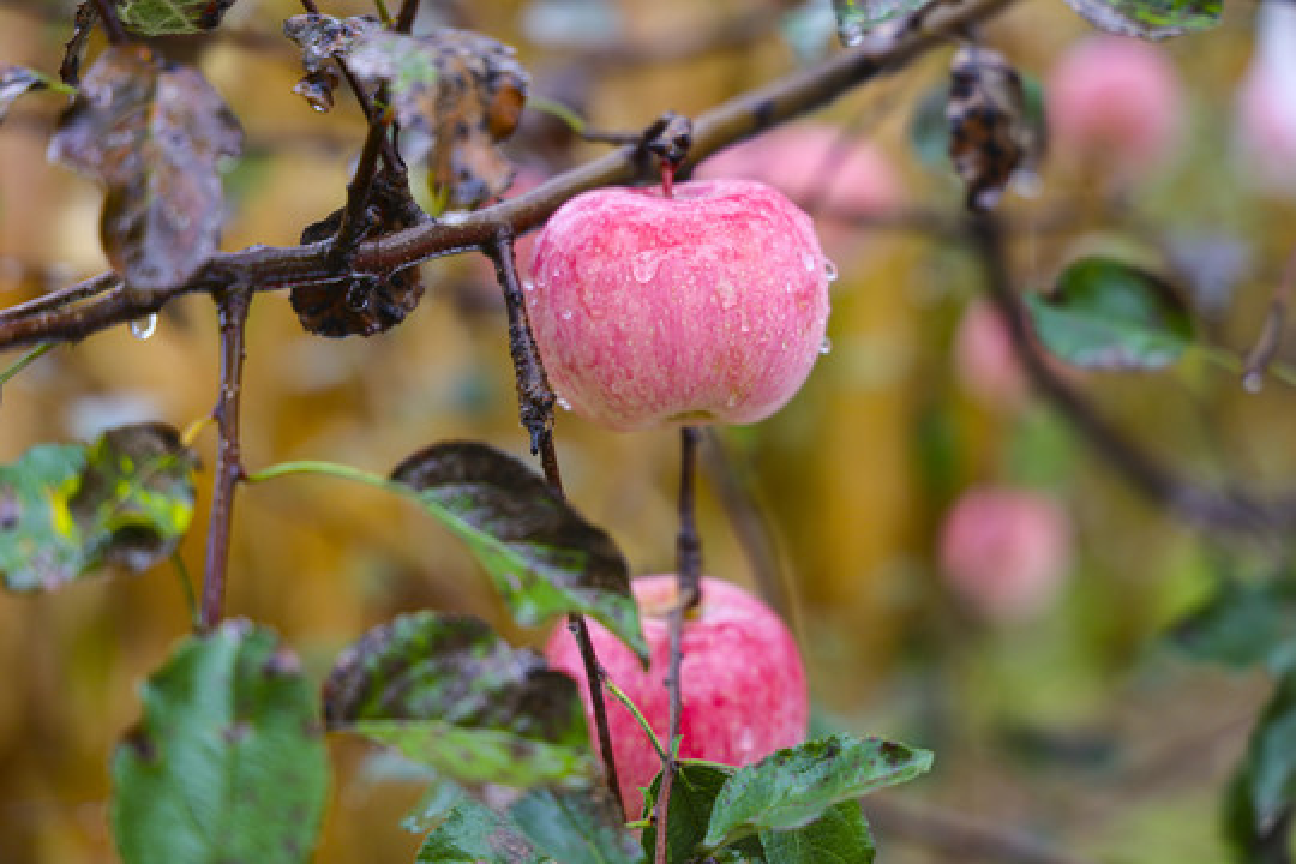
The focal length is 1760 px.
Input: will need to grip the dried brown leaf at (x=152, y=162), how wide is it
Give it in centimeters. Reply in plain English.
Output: Somewhere near 4.3 centimetres.
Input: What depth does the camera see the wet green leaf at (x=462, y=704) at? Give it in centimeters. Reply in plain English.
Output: Estimated at 39.9 centimetres.
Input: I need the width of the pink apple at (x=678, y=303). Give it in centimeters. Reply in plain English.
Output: About 6.9 centimetres, judging by the image.
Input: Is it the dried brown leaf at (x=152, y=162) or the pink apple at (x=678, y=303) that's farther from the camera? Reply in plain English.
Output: The pink apple lies farther out.
